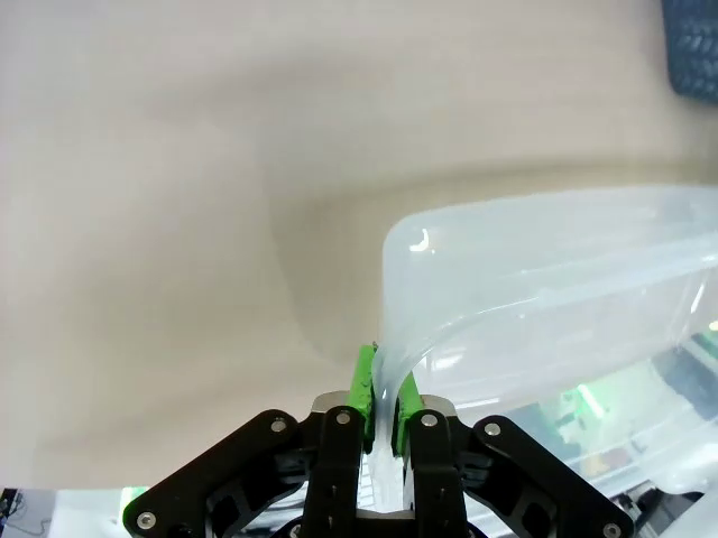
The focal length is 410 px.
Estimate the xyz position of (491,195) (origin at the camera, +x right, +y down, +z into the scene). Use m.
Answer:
(0.084, -0.050, 0.246)

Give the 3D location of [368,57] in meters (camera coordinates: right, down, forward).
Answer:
(0.005, -0.115, 0.194)

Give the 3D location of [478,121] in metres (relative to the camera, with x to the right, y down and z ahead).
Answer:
(0.070, -0.090, 0.221)

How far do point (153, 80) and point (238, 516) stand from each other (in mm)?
201

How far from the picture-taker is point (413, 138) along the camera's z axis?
22.0cm

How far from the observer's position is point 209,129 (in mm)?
196

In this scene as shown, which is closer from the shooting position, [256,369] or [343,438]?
[343,438]

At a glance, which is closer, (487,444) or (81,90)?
(487,444)

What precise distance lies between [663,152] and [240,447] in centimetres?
35.5

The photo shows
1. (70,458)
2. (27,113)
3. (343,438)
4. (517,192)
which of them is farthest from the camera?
(70,458)

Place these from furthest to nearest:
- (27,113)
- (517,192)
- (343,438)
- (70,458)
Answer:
(70,458)
(517,192)
(27,113)
(343,438)

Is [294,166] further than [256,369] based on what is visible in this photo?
No

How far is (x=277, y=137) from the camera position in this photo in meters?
0.206

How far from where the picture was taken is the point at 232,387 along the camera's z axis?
0.273 m

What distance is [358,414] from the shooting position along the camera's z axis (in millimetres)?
108

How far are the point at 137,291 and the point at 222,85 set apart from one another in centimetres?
13.4

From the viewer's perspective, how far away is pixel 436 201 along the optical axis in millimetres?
240

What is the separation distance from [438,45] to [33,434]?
1.438ft

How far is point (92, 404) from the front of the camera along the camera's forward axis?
258mm

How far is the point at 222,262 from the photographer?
0.759 ft

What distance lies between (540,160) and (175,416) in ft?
1.044

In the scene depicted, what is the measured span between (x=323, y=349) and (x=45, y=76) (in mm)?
249

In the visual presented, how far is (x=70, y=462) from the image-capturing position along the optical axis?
11.11 inches
